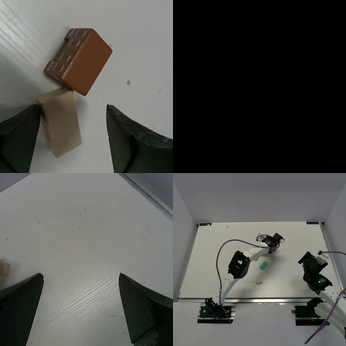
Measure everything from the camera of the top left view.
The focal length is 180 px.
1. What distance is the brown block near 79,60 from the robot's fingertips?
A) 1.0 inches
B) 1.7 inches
B)
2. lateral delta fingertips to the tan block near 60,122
Left 0.4 inches
